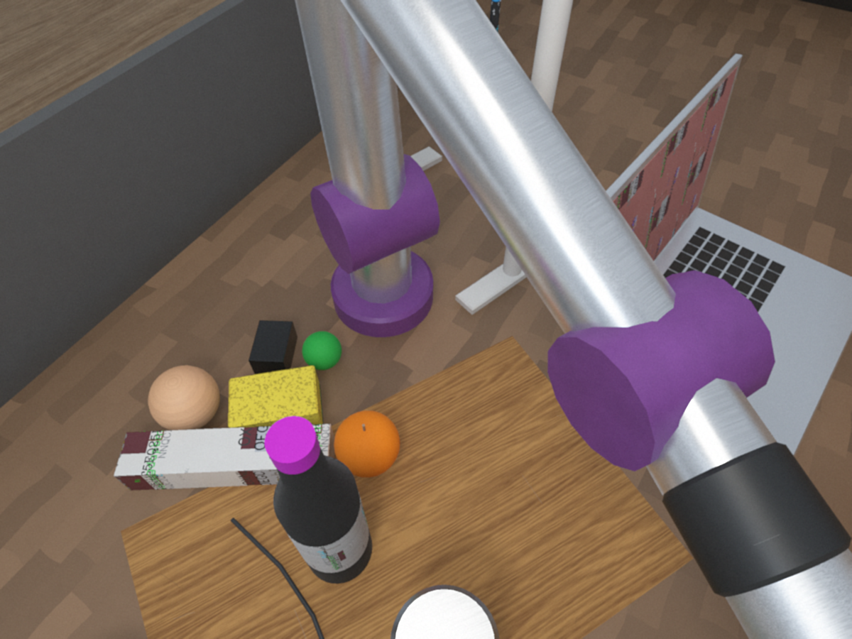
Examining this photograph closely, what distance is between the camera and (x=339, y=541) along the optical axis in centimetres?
42.0

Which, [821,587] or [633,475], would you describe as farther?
[633,475]

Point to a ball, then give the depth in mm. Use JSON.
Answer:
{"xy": [184, 398], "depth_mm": 551}

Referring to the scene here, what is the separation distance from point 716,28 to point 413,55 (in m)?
1.005

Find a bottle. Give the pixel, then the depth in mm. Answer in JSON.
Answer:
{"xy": [318, 503], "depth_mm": 380}

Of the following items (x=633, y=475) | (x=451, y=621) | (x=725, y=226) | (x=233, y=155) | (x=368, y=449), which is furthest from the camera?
(x=233, y=155)

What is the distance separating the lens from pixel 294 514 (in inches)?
15.17

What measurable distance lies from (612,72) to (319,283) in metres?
0.660

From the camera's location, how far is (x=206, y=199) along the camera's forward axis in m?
0.816

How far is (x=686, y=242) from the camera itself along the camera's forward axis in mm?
738

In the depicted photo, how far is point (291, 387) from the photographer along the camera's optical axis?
1.906 ft

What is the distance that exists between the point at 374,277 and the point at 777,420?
17.30 inches

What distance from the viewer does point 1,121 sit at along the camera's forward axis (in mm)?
2128

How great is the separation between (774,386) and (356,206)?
1.557ft

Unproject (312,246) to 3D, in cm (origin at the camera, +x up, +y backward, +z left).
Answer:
(9.6, -75.4, 14.8)

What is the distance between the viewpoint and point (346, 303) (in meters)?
0.652

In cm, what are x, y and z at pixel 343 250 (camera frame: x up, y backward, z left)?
(6.8, -56.4, 8.1)

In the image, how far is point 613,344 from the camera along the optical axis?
32.5 cm

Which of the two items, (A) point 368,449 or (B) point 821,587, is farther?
(A) point 368,449
